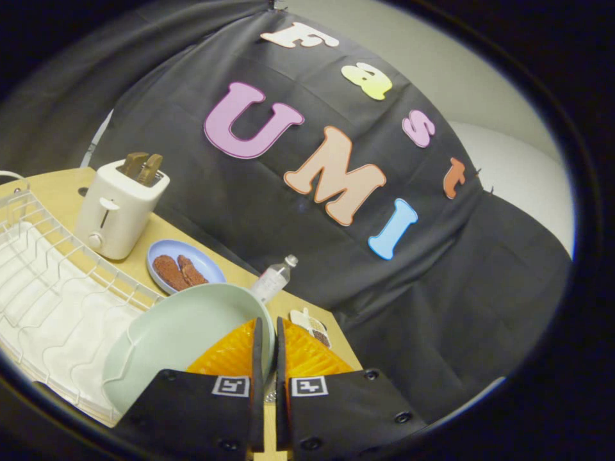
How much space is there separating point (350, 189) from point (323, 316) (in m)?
0.594

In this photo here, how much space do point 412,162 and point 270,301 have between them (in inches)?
36.29

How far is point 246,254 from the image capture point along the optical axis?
781 millimetres

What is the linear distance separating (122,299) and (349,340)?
1.158 metres

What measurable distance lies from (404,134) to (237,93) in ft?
2.457

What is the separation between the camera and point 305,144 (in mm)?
720

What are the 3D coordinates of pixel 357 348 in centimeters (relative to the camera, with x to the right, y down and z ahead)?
(31.8, 75.9, 99.9)

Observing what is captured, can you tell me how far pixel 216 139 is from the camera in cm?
62.8

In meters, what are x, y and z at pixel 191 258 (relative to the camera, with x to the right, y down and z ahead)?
(-0.297, 0.082, 0.476)

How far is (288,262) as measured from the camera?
469 millimetres

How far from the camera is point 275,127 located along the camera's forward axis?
67.3 centimetres

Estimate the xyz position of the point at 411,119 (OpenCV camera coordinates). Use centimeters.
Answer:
(55.5, -63.4, 81.5)

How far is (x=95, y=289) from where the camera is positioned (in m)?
0.179

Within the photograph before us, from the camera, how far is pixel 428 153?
884mm

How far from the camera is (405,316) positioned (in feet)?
3.200

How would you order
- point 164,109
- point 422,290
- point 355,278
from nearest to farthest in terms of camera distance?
point 164,109, point 355,278, point 422,290

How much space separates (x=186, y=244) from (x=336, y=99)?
2.718 ft

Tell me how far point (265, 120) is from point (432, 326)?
1.318 m

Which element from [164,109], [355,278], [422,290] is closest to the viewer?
[164,109]

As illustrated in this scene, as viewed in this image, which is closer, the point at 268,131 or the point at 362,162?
the point at 268,131

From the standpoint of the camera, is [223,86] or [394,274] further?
[394,274]

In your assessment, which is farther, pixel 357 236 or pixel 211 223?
pixel 357 236

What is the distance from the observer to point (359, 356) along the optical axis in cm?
95.2
